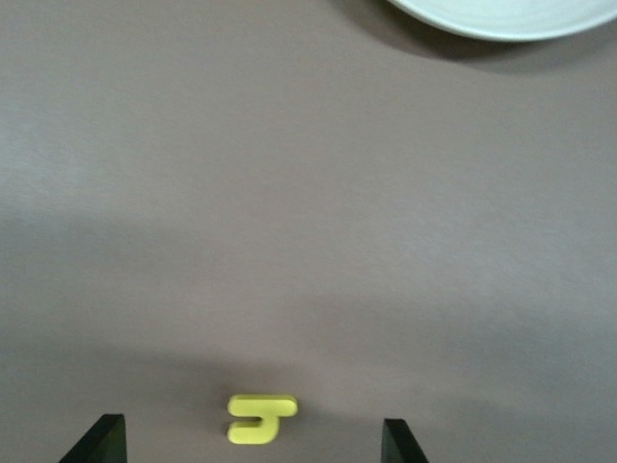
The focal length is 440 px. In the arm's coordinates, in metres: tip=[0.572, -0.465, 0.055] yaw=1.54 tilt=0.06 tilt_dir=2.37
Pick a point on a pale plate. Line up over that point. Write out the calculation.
Pale plate: pixel (484, 19)
Spot straight below the gripper: (257, 390)
Offset right in the image ≈ 0.109 m
Offset up in the image ≈ 0.177 m
Image right, in the arm's axes = (cos(yaw), sin(yaw)) = (cos(1.54), sin(1.54)) = (0.031, 1.000)
Image up, in the arm's axes = (-sin(yaw), cos(yaw)) = (-1.000, 0.031)
Move = offset right × image right + offset up × image up = 0.109 × (0.031, 1.000) + 0.177 × (-1.000, 0.031) = (-0.174, 0.114) m
Target = tip + move = (0.572, -0.465) + (-0.174, 0.114) = (0.398, -0.351) m
Length of the move = √((-0.174)² + 0.114²) = 0.208 m
Lined up already (within 0.02 m)? 0.208 ≥ 0.02, so no
